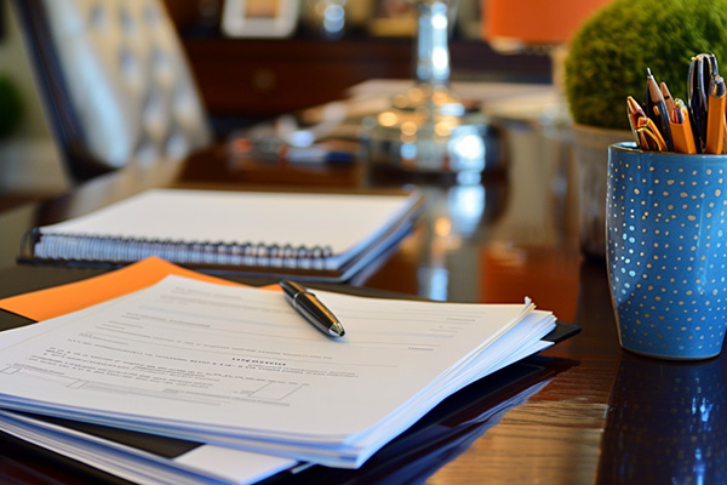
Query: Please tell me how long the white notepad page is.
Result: 28 cm.
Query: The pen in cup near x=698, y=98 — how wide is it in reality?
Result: 1 cm.
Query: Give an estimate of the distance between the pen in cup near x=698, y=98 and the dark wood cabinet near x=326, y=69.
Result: 249 cm.
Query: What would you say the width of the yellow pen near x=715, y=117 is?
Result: 1 cm.
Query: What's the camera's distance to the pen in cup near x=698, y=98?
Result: 73 cm.
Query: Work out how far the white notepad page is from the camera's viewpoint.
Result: 106 cm.
